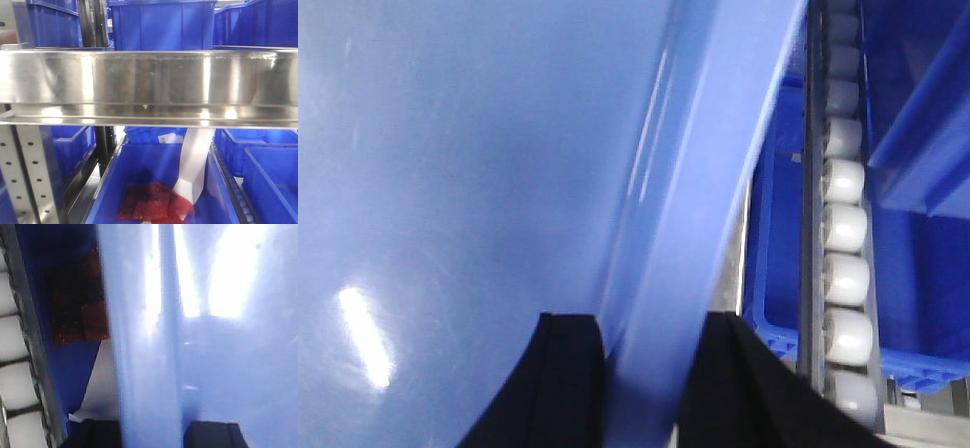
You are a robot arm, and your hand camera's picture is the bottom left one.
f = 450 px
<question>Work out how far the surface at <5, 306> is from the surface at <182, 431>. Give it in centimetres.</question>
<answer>26.1</answer>
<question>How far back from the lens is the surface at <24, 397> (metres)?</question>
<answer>0.307</answer>
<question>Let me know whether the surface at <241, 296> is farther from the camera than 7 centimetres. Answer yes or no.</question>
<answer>Yes.</answer>
